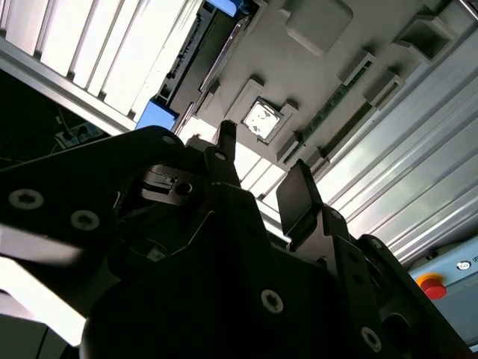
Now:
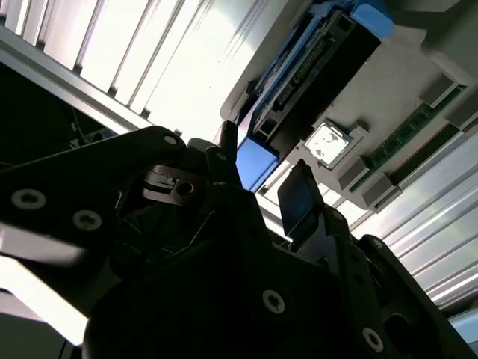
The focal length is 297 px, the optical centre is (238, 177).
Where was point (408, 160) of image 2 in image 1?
[335, 135]
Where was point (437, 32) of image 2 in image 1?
[291, 13]
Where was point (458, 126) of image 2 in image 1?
[370, 101]
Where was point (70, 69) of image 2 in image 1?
[31, 55]
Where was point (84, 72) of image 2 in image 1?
[43, 57]
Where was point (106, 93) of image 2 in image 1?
[65, 77]
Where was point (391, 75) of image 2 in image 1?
[312, 58]
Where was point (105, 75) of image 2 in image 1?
[64, 60]
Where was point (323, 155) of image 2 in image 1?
[259, 130]
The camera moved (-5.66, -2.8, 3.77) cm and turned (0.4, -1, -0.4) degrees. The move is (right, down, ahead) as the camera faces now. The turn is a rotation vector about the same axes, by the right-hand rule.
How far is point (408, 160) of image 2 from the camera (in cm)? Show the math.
In image 1: (335, 135)
Lens distortion: small
Corrected for the turn = (335, 135) rotated by (-0.4, 1, 0.4) degrees = (341, 138)
Disparity in x = 341 - 408 = -67 px
Pixels from centre = 341 - 238 = 103 px
Depth = (focal length · move right - pixels from centre · move ahead) / disparity = (297 · (-5.66) - 103 · 3.77) / (-67) = (-1681.02 - 388.31) / (-67) = -2069.33 / (-67) = 30.9 cm
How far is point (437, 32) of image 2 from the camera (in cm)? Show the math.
In image 1: (291, 13)
Lens distortion: small
Corrected for the turn = (291, 13) rotated by (-0.4, 1, 0.4) degrees = (297, 16)
Disparity in x = 297 - 437 = -140 px
Pixels from centre = 297 - 238 = 59 px
Depth = (focal length · move right - pixels from centre · move ahead) / disparity = (297 · (-5.66) - 59 · 3.77) / (-140) = (-1681.02 - 222.43) / (-140) = -1903.45 / (-140) = 13.6 cm
